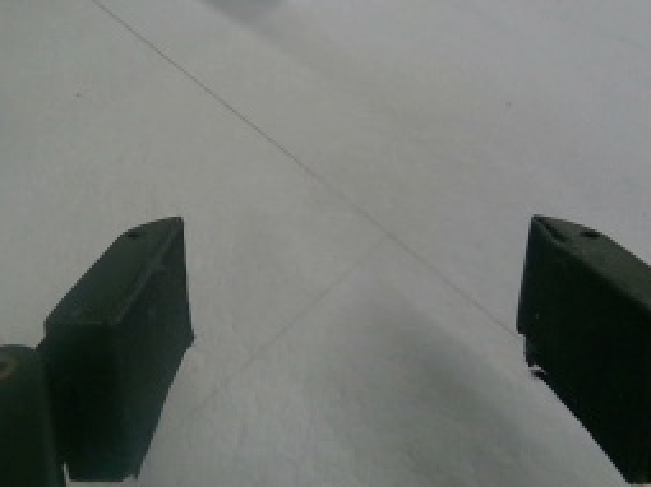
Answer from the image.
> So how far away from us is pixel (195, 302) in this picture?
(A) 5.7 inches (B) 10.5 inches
A
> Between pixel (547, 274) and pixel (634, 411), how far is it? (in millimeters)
25 millimeters
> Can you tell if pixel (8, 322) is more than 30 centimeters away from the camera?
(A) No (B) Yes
A
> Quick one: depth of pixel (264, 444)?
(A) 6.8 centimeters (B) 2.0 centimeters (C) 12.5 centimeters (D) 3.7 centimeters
C
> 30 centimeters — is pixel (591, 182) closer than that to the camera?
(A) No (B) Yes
B
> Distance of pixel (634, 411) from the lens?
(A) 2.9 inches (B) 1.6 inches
A
